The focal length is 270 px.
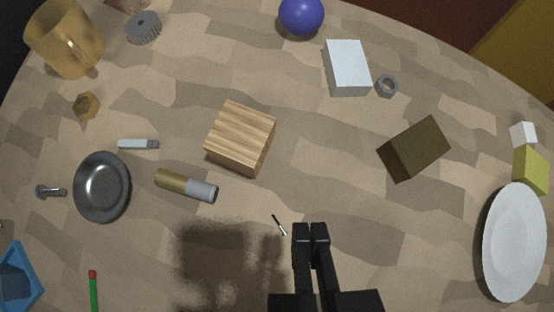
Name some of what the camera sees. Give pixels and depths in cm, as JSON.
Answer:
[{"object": "bowl", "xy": [100, 186], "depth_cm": 25.3}, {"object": "nut", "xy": [389, 83], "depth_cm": 29.7}, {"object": "plug", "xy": [138, 144], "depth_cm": 26.0}, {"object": "battery", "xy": [186, 185], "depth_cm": 24.4}, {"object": "bolt", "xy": [280, 225], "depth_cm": 25.2}, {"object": "block", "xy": [413, 149], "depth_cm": 24.4}]

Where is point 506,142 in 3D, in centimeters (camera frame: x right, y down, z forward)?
(34.3, -2.0, 29.4)

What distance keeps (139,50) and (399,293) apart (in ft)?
1.417

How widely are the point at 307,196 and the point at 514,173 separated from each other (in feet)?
1.018

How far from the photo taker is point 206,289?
0.236m

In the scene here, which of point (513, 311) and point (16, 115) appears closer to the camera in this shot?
point (513, 311)

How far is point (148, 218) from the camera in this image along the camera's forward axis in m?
0.252

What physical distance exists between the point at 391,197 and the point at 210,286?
21.0 cm

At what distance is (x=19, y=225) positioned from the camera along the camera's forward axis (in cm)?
23.5

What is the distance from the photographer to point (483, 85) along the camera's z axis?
316mm

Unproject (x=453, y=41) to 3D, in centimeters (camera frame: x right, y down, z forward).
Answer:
(116.1, -75.6, 137.8)

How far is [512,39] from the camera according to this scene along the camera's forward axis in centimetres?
98.7

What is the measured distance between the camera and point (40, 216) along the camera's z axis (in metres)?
0.242

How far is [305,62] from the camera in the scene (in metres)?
0.305

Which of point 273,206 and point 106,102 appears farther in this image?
point 106,102

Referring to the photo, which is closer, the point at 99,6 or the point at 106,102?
the point at 106,102

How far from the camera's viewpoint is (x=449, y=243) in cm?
25.5

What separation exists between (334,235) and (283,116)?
136 millimetres
